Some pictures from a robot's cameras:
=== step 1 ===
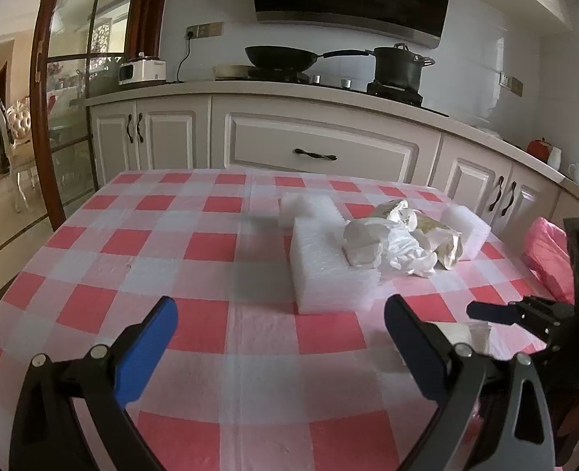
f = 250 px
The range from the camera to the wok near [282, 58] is 76.4 cm.
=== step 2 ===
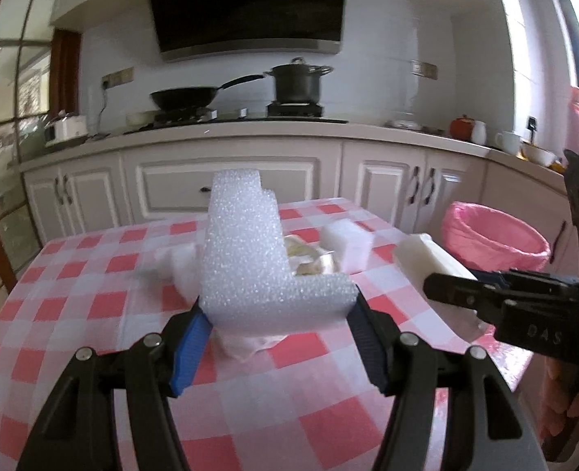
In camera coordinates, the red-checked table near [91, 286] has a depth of 29.7 cm.
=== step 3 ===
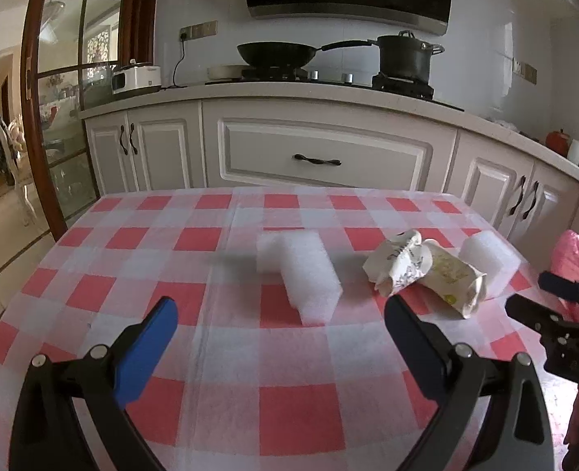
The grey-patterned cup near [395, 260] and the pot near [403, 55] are 76.3 cm apart.
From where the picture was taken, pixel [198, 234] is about 32.6 cm away.
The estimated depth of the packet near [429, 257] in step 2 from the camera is 15.5 cm.
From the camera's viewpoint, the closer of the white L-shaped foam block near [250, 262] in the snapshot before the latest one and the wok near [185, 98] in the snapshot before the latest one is the white L-shaped foam block.
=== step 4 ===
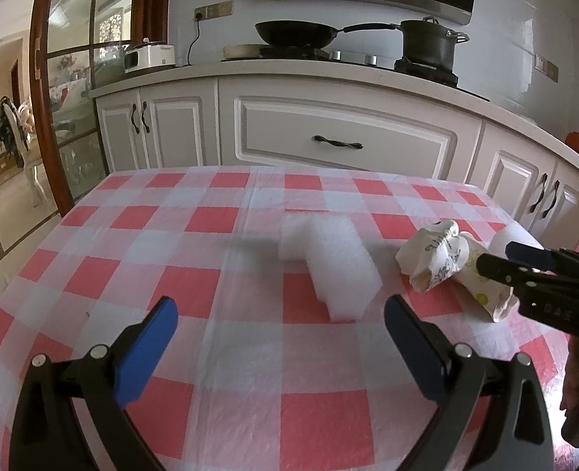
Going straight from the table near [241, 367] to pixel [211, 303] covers 6.3 cm.
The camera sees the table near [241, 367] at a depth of 15.2 cm.
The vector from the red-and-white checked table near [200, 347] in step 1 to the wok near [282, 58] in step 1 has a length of 95.1 cm.
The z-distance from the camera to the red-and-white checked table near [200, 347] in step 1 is 17.1 cm.
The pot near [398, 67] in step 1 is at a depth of 69.7 cm.
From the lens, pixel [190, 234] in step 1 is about 29.7 cm away.
